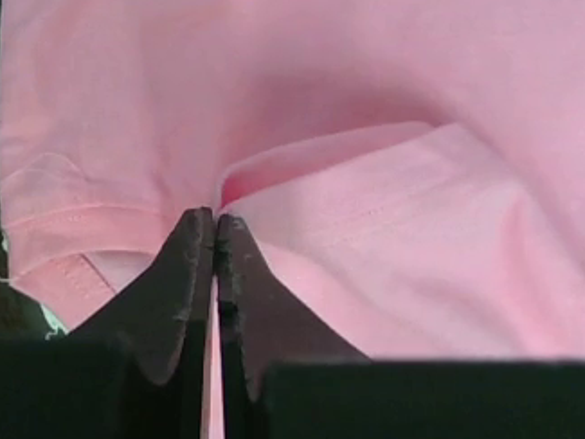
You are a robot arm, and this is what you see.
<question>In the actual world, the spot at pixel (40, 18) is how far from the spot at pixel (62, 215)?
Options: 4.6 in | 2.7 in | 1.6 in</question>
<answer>2.7 in</answer>
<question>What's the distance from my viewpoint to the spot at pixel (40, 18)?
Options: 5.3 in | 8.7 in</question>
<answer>8.7 in</answer>
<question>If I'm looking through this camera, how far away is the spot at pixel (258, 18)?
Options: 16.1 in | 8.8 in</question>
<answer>8.8 in</answer>
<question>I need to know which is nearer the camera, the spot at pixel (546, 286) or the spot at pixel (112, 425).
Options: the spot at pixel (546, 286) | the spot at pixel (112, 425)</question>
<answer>the spot at pixel (112, 425)</answer>
